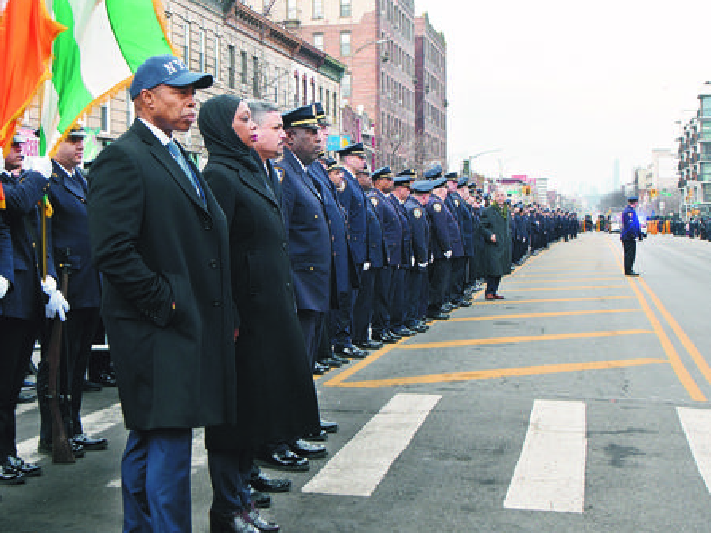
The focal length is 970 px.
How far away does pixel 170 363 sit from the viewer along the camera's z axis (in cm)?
392

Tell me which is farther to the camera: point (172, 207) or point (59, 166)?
point (59, 166)

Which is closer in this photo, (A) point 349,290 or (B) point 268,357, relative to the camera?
(B) point 268,357

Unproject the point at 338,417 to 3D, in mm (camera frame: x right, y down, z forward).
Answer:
(-144, 1239, 7972)

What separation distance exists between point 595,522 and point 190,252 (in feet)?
8.81

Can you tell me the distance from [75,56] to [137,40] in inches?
18.2

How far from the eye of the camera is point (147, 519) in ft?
13.4

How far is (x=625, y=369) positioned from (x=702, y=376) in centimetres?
78

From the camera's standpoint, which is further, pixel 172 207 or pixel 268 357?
pixel 268 357

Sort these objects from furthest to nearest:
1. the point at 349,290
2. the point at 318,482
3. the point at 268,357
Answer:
the point at 349,290
the point at 318,482
the point at 268,357

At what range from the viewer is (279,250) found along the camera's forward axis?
5.05 metres

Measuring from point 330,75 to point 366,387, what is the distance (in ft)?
184

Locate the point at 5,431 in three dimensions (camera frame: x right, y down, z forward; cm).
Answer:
(-219, 104, 604)

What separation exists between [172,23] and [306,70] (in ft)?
64.0

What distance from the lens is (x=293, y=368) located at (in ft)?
16.1

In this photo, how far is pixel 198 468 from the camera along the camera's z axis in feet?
20.6

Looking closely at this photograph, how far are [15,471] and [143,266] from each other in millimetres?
2781

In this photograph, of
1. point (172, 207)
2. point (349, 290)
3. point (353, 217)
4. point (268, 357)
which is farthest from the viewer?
point (353, 217)

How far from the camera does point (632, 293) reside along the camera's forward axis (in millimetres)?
20345

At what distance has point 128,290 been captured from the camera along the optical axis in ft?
12.6

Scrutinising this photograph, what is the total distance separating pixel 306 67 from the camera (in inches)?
2276

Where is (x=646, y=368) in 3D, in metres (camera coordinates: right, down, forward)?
(3.12, 1.09, 10.52)

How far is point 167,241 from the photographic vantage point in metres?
3.97
